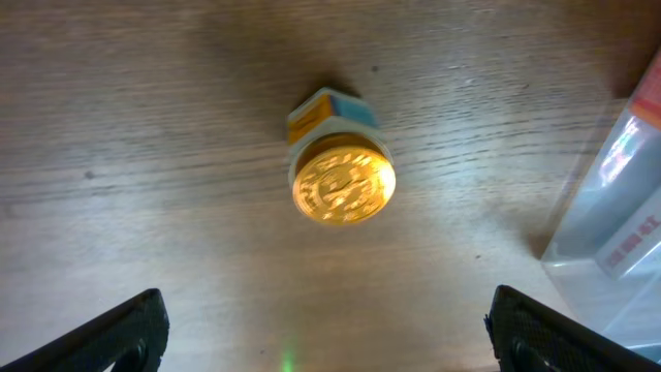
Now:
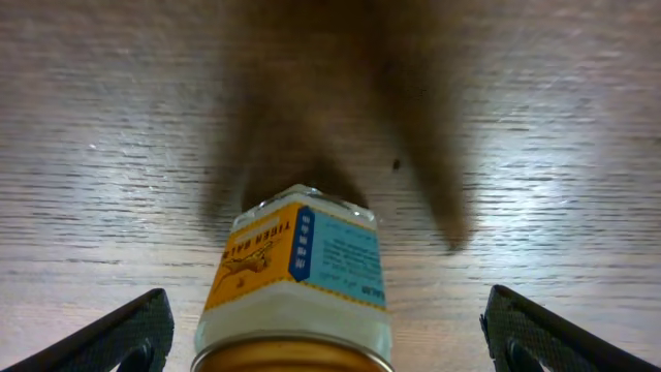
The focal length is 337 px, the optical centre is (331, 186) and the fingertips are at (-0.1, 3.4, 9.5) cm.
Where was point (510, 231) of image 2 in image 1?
[445, 106]
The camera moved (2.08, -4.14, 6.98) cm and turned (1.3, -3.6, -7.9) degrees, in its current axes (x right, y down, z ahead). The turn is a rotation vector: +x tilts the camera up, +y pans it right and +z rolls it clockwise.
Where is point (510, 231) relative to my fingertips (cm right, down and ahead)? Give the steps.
In image 1: (445, 106)
Lens distortion: small
With the camera's turn undone = (445, 106) rotated by (-1.3, 3.6, 7.9) degrees = (478, 130)
Disparity in y = 130 - 231 = -101 px
Pixels from centre = 130 - 186 = -56 px
Depth = (focal length * move down - pixels from centre * move ahead) / disparity = (337 * (-4.14) - (-56) * 6.98) / (-101) = (-1395.18 - (-390.88)) / (-101) = -1004.3 / (-101) = 9.9 cm
Right of the camera = (x - centre x) * depth / focal length = (510 - 331) * 9.9 / 337 = 5.3 cm
Down from the camera = (y - centre y) * depth / focal length = (231 - 186) * 9.9 / 337 = 1.3 cm
From the fingertips = (right, down, depth) - fingertips = (5.3, 1.3, 9.9) - (-0.1, 3.4, 9.5) = (5.4, -2.1, 0.4) cm
Would closing now pinch that exact spot? no
